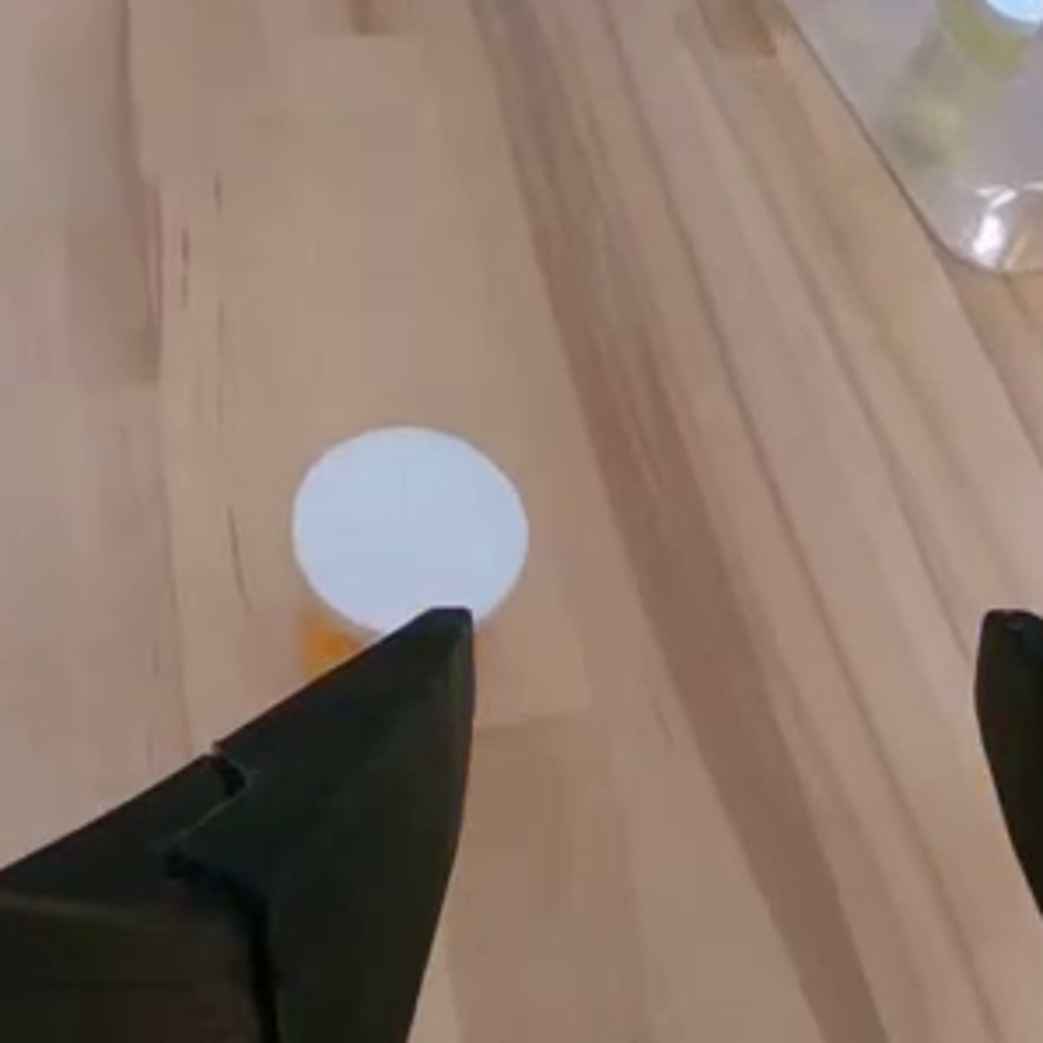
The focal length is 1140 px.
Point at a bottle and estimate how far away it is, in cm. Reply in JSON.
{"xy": [995, 12], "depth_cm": 37.4}
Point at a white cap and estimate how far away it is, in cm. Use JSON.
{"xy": [411, 533], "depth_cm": 21.8}
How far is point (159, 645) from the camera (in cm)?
25.9
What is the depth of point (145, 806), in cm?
6.6
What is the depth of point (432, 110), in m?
0.373
